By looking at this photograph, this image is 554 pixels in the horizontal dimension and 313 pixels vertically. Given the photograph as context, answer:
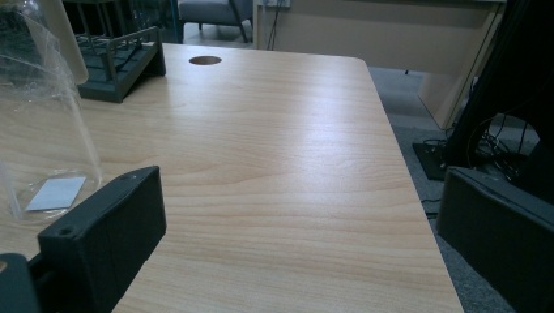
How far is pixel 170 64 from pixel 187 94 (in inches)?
4.74

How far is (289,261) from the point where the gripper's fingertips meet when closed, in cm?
6.2

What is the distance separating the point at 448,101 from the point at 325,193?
5.770 feet

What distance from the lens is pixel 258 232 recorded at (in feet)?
0.543

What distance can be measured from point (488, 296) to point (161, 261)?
1.022 metres

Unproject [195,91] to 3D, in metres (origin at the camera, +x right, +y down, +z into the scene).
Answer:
(-0.095, -0.076, 0.334)

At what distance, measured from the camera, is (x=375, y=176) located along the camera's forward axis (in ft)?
0.701

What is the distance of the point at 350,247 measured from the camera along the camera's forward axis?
0.160 metres

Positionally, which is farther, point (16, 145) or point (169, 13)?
point (169, 13)

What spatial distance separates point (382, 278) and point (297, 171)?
0.095 meters

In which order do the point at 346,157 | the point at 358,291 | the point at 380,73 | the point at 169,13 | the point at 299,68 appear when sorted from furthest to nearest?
the point at 380,73 → the point at 169,13 → the point at 299,68 → the point at 346,157 → the point at 358,291

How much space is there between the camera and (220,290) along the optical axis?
0.446ft

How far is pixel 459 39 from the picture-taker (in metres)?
1.420

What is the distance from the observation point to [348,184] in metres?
0.205

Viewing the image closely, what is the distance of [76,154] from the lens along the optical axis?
17.0 cm

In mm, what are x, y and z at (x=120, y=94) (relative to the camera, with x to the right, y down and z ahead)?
(-164, -65, 298)

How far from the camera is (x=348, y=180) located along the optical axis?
0.684ft

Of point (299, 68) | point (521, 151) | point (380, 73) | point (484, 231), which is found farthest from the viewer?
point (380, 73)

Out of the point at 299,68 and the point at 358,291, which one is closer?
the point at 358,291

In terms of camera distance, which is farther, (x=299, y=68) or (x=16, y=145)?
(x=299, y=68)

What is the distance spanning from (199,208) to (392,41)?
1.579 meters

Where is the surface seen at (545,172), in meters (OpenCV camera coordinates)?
(0.931, 0.058, 0.976)

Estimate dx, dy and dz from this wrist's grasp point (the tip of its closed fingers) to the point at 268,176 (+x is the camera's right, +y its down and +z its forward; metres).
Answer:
(-0.015, 0.009, 0.097)

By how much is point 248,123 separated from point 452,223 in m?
0.214

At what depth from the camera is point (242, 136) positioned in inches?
10.00

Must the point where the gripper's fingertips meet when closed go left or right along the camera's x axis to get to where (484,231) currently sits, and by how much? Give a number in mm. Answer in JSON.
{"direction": "right", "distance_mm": 45}

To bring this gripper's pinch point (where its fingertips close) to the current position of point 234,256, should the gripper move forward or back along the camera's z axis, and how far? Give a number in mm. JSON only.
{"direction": "forward", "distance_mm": 39}
